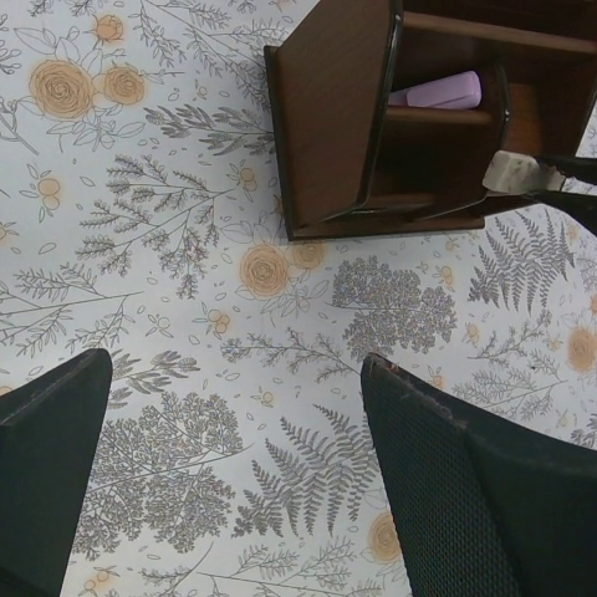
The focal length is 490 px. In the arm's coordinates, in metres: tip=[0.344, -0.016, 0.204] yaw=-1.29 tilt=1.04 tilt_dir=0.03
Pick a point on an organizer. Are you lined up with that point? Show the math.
Organizer: at (368, 167)
Going straight down, the gripper lands at: (122, 358)
Error right in the image ≈ 0.116 m
Error up in the image ≈ 0.110 m
Image right, in the arm's axes = (cos(yaw), sin(yaw)) = (cos(-1.29), sin(-1.29)) = (0.277, -0.961)
Image up, in the arm's axes = (-sin(yaw), cos(yaw)) = (0.961, 0.277)
Move = error right · image right + error up · image up = 0.116 · (0.277, -0.961) + 0.110 · (0.961, 0.277) = (0.138, -0.081) m
Target = tip + move = (0.344, -0.016) + (0.138, -0.081) = (0.482, -0.097) m
Distance to move = √(0.138² + (-0.081)²) = 0.160 m
Lined up (within 0.02 m)? 0.160 ≥ 0.02, so no
